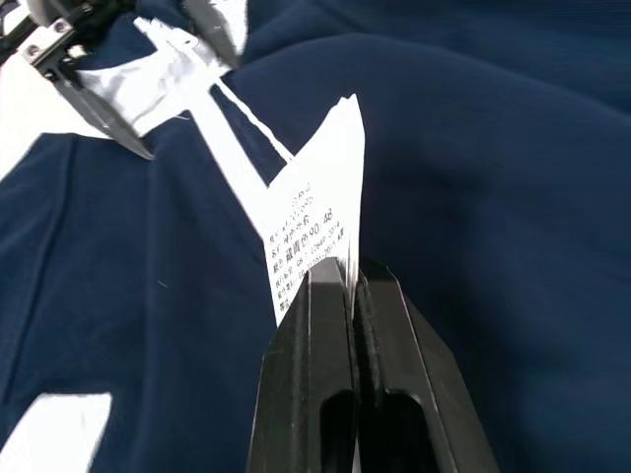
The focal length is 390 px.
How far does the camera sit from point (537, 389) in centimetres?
10.1

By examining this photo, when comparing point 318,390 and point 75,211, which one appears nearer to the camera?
point 318,390

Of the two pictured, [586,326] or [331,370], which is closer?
[331,370]

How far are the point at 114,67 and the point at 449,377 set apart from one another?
0.814 ft

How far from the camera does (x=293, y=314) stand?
0.072m

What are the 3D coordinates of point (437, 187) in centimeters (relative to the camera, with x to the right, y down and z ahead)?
(4.3, -1.6, 13.3)

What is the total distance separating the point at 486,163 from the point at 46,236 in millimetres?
220

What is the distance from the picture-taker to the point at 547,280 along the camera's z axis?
108 millimetres

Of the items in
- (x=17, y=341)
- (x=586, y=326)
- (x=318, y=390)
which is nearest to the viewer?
(x=318, y=390)

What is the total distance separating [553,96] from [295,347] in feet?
0.409

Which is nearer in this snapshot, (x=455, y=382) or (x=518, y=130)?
(x=455, y=382)

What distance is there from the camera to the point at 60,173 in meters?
0.233

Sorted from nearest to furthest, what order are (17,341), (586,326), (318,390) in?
1. (318,390)
2. (586,326)
3. (17,341)

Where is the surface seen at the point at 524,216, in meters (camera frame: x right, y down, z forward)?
(0.065, -0.005, 0.118)

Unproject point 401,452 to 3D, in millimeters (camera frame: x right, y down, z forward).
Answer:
(14, 33, 59)

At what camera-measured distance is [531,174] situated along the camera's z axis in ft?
0.401

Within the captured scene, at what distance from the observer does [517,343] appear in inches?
4.19

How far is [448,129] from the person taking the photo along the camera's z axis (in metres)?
0.140

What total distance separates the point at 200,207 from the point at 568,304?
142 mm

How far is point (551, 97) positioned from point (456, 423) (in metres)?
0.121

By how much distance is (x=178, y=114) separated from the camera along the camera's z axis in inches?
8.65

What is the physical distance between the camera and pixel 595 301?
0.335 feet

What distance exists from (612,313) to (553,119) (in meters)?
0.064
